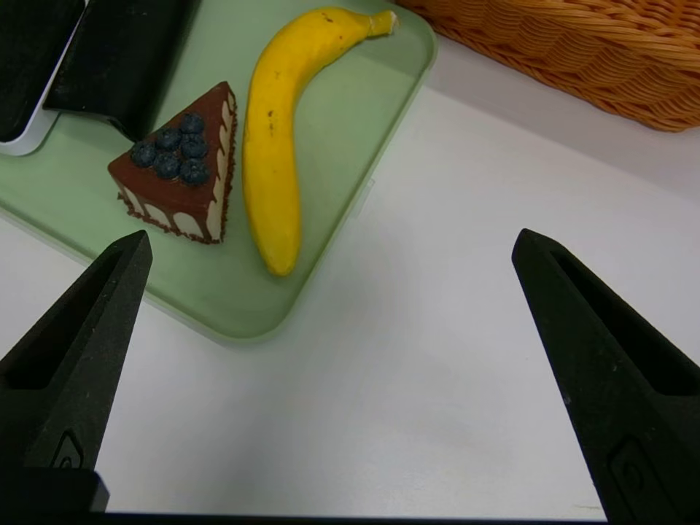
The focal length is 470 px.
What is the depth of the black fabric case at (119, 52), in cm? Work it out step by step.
True span: about 6.6 cm
Edge pixels: (75, 35), (169, 72)
Span in pixels = sqrt((169 - 75)^2 + (72 - 35)^2) = 101 px
Depth = focal length * true span / span in pixels = 470 * 6.6 / 101 = 30.7 cm
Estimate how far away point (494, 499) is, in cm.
26.0
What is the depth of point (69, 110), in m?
0.300
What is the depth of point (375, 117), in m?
0.329
